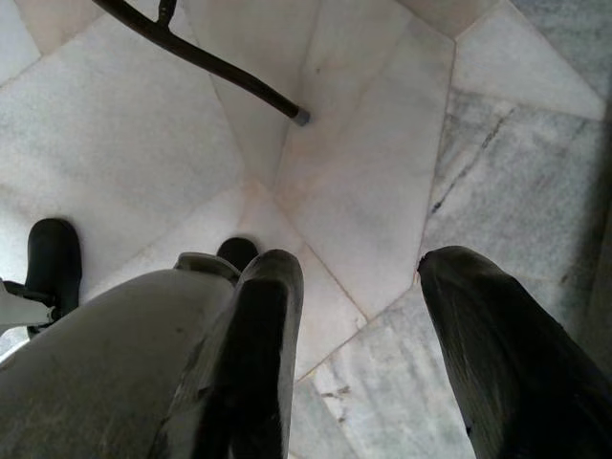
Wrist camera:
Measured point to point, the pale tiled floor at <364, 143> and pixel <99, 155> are 41.4 cm apart.
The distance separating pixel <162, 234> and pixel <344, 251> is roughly 28.9 cm.
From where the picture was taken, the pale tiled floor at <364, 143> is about 62.5 cm away.
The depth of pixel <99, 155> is 59.3 cm.
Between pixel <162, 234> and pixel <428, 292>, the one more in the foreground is pixel <428, 292>.
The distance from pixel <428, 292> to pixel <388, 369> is 59.8 cm.
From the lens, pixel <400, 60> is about 62.8 cm away.
